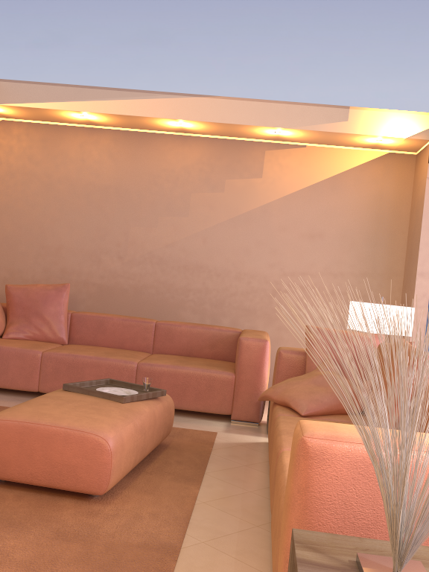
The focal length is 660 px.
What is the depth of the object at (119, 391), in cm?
377.8
